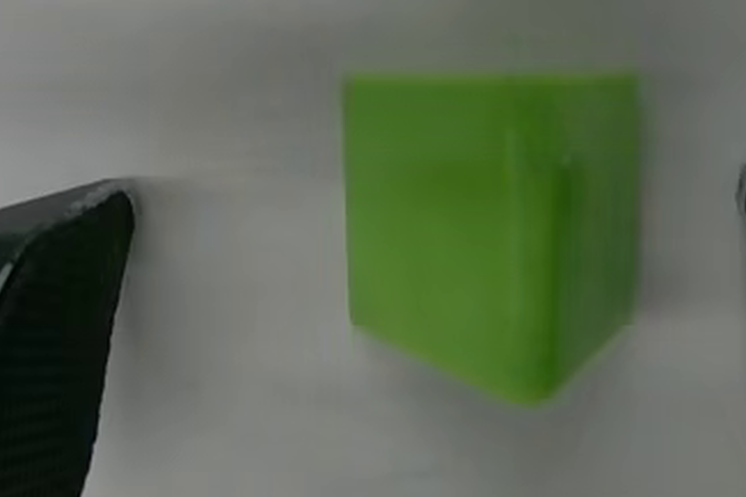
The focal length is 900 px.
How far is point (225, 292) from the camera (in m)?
0.100
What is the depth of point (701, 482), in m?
0.098
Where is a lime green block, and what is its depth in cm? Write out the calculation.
Position in the image: (488, 186)
Endpoints: (491, 77), (494, 393)
Span in the image = √((494 − 491)² + (393 − 77)²) = 316 px
Physical span ≈ 3.0 cm
Distance from the camera = focal length × physical span ÷ span in the image = 900 × 3.0 ÷ 316 = 8.5 cm
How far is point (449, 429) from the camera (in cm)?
10.0
